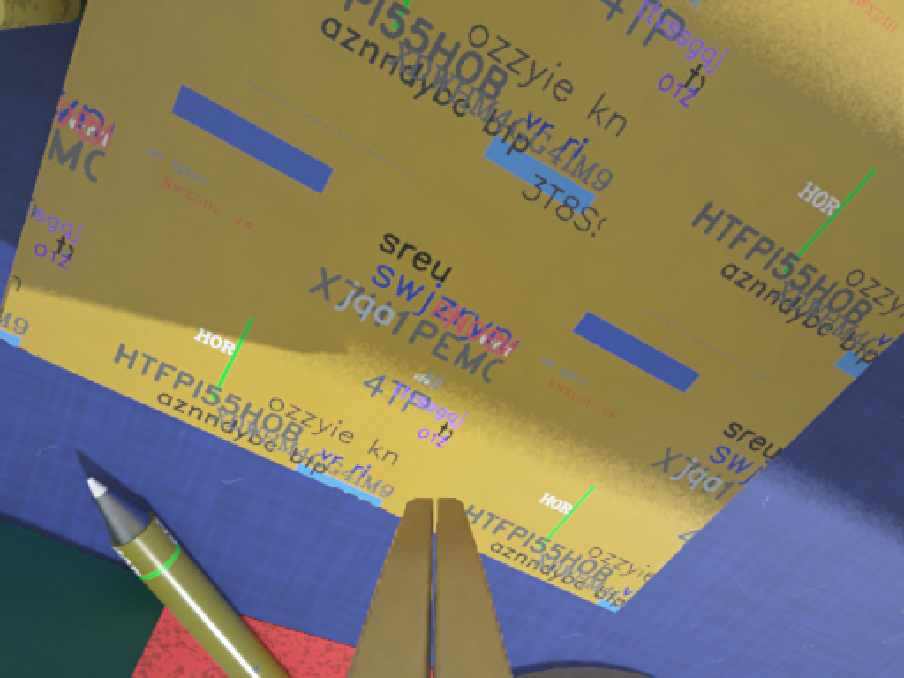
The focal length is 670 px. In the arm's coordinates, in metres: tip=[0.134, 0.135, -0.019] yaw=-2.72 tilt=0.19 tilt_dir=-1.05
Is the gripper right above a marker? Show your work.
Marker: pixel (182, 587)
Where the gripper would land: (441, 411)
Offset right in the picture ~ -0.068 m
Offset up in the picture ~ -0.066 m
Picture right, in the arm's axes = (cos(yaw), sin(yaw)) = (cos(-2.72), sin(-2.72)) = (-0.912, -0.409)
Picture up, in the arm's axes = (-sin(yaw), cos(yaw)) = (0.409, -0.912)
Move = offset right * picture right + offset up * picture up = -0.068 * (-0.912, -0.409) + (-0.066) * (0.409, -0.912) = (0.035, 0.088) m
Goal = tip + move = (0.134, 0.135) + (0.035, 0.088) = (0.169, 0.223) m
Distance to move = sqrt(0.035**2 + 0.088**2) = 0.095 m
Lined up (within 0.02 m)? 0.095 >= 0.02, so no
